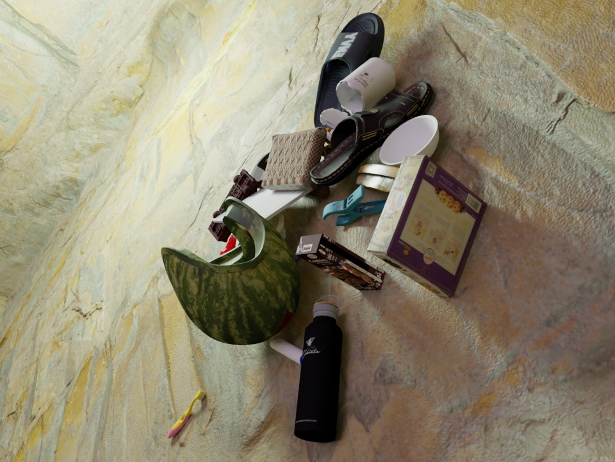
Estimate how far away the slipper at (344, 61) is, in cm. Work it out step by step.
Opposite edges: (383, 22), (314, 122)
Physical span across the line of sight ≈ 25.0 cm
Apparent span = √((383 - 314)² + (122 - 22)²) = 121 px
Focal length ≈ 590 px
Depth = focal length × physical span / apparent span = 590 × 25.0 / 121 = 121.9 cm
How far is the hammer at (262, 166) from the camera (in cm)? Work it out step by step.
Opposite edges: (259, 160), (326, 199)
Physical span across the line of sight ≈ 17.2 cm
Apparent span = √((326 - 259)² + (199 - 160)²) = 78 px
Depth = focal length × physical span / apparent span = 590 × 17.2 / 78 = 130.1 cm
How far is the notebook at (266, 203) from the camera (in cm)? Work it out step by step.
Opposite edges: (212, 221), (308, 192)
Physical span across the line of sight ≈ 20.9 cm
Apparent span = √((308 - 212)² + (221 - 192)²) = 100 px
Depth = focal length × physical span / apparent span = 590 × 20.9 / 100 = 123.3 cm
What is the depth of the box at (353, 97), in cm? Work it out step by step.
Opposite edges: (320, 122), (392, 67)
Physical span across the line of sight ≈ 17.5 cm
Apparent span = √((392 - 320)² + (122 - 67)²) = 91 px
Depth = focal length × physical span / apparent span = 590 × 17.5 / 91 = 113.5 cm
